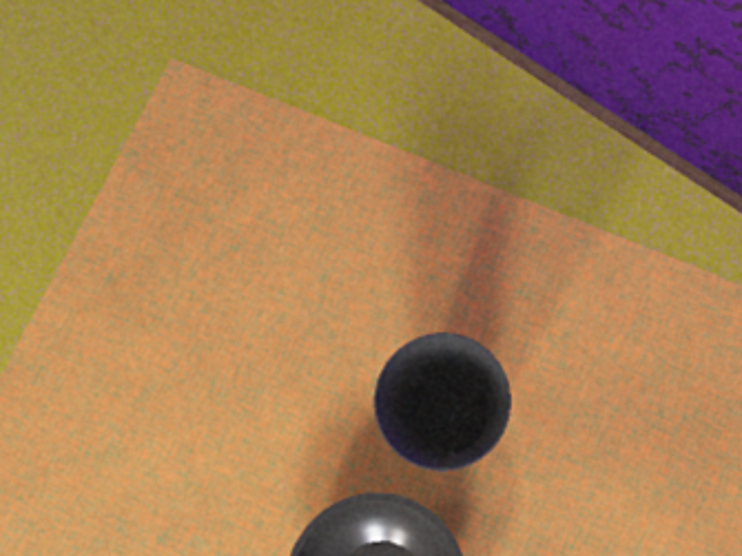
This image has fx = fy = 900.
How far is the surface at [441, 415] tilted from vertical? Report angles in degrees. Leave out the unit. 90
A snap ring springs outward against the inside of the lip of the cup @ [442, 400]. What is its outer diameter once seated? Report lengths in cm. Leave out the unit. 7.7
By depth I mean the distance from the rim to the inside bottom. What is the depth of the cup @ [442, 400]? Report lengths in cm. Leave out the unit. 9.7
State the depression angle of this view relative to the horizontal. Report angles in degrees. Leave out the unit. 74
